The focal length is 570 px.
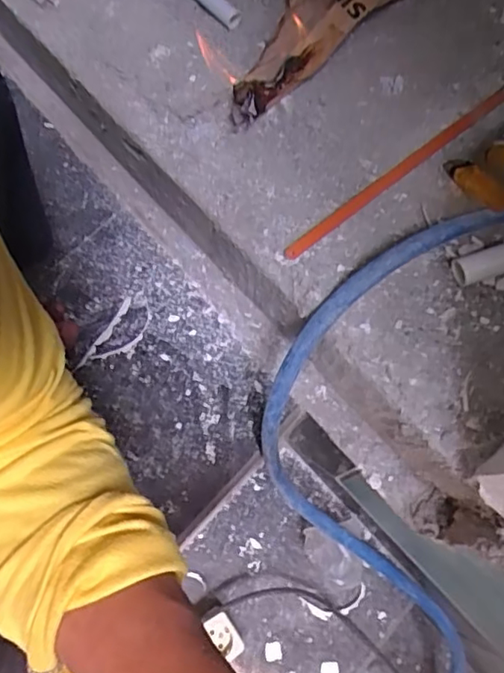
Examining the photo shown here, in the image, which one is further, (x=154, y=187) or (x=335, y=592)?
(x=335, y=592)

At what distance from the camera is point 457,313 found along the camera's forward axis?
1.690 feet

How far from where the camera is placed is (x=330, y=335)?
1.711 feet

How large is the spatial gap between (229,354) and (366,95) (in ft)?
1.027

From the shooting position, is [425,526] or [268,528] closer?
[425,526]

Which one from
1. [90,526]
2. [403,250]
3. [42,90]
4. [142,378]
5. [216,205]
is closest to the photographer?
[90,526]

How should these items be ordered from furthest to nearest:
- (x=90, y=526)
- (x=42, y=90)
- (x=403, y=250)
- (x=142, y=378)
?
(x=42, y=90)
(x=142, y=378)
(x=403, y=250)
(x=90, y=526)

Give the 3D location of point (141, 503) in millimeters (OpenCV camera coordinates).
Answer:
(-57, 86, 296)

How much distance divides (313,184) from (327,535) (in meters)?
0.435

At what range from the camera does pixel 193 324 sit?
2.152 feet

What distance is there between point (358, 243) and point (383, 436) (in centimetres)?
20.9

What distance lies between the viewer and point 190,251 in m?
0.678

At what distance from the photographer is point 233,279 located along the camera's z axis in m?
0.651

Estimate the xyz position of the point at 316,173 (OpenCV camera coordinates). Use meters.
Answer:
(0.064, -0.160, 0.551)

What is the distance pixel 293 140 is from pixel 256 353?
235mm

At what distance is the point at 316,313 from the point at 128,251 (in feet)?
0.924

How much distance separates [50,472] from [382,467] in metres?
0.407

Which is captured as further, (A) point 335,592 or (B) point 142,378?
(A) point 335,592

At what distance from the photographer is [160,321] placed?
0.657m

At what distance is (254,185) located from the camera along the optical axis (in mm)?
557

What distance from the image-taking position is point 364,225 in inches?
21.50

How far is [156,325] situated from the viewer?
65.6 centimetres

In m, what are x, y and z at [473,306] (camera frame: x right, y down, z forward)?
(0.199, -0.027, 0.516)
